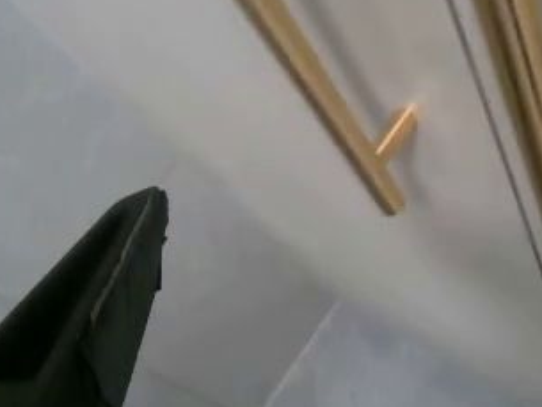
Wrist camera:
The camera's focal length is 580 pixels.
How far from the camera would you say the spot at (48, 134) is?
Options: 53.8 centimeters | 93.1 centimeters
53.8 centimeters
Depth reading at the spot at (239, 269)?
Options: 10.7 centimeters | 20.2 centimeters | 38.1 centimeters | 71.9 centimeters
71.9 centimeters
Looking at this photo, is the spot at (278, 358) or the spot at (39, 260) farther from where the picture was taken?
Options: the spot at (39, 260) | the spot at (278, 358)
the spot at (278, 358)
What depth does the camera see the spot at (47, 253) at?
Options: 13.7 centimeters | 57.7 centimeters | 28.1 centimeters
57.7 centimeters
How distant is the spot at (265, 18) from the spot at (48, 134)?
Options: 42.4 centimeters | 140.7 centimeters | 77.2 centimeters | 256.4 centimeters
42.4 centimeters
